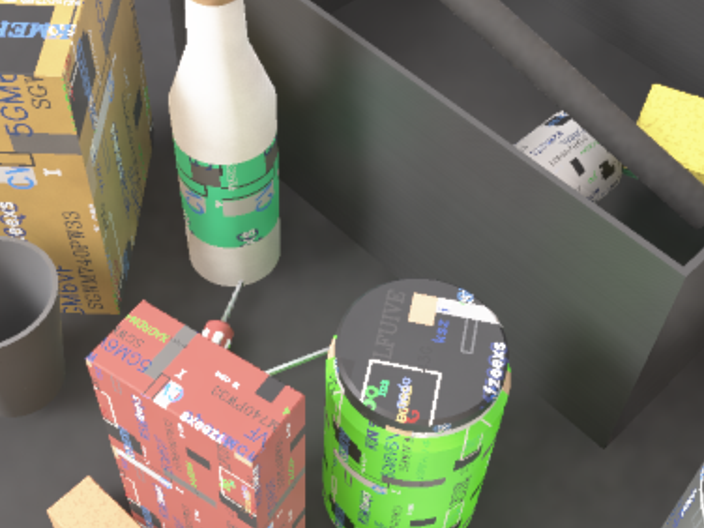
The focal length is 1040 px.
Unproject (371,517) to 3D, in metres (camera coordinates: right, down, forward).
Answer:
(0.010, 0.128, 0.527)

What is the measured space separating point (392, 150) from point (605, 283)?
15.3cm

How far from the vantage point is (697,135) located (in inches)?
26.41

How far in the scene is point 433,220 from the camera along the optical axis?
61.2 cm

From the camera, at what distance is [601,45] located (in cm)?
83.0

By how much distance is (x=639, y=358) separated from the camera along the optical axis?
537 mm

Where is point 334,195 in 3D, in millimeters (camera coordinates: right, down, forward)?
(-11, -45, 686)

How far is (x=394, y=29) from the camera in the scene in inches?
32.78

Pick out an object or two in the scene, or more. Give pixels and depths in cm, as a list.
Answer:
- box (205, 450): 43.6 cm
- hammer (495, 23): 63.8 cm
- jar (410, 414): 45.1 cm

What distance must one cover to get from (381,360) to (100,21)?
0.25 meters

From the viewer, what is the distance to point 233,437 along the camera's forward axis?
1.383 ft

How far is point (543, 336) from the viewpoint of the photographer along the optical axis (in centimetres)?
59.2

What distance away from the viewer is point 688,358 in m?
0.64
